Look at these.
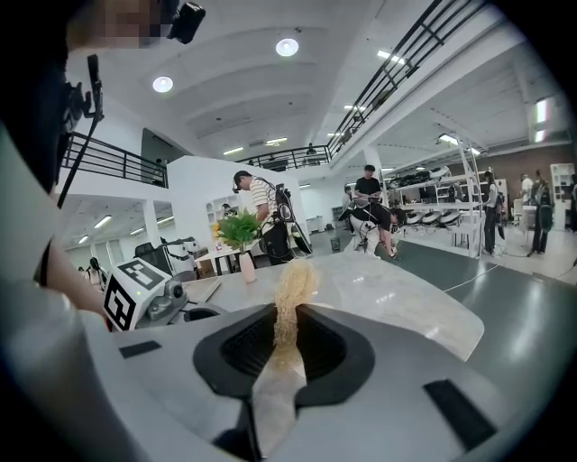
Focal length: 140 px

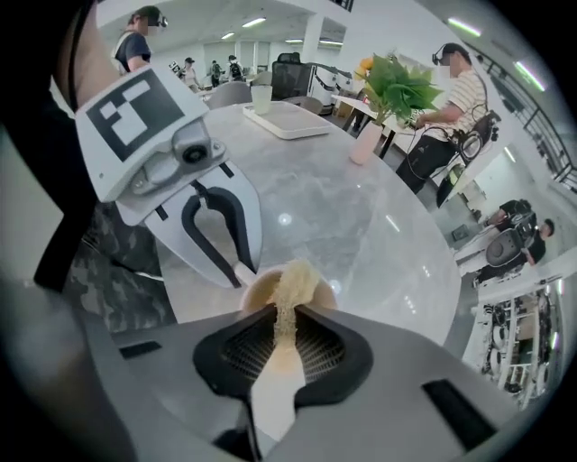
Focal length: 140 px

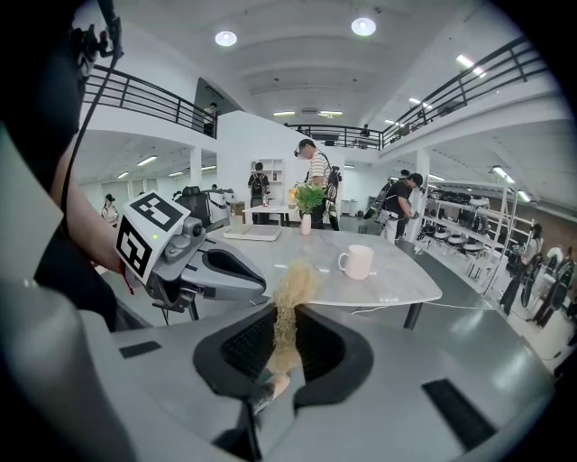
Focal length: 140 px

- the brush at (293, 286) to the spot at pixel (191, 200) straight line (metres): 2.73
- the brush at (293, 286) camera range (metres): 0.10
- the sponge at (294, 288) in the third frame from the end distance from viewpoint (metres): 0.10
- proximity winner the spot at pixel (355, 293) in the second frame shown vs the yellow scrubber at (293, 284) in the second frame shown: yellow scrubber at (293, 284) in the second frame shown
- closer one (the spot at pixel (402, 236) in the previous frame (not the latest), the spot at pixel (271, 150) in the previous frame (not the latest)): spot at pixel (402, 236) in the previous frame (not the latest)
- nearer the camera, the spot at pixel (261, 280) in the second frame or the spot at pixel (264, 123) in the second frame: spot at pixel (261, 280) in the second frame
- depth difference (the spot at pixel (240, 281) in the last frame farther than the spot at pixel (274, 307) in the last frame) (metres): 0.06
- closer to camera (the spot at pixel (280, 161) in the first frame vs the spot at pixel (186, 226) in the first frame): spot at pixel (186, 226) in the first frame
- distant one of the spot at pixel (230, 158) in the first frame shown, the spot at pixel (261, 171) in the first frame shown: spot at pixel (230, 158) in the first frame shown
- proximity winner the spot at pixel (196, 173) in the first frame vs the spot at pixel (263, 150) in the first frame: spot at pixel (196, 173) in the first frame
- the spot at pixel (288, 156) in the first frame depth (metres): 4.81
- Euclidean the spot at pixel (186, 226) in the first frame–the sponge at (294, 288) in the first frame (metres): 4.37
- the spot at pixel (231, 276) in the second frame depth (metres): 0.11
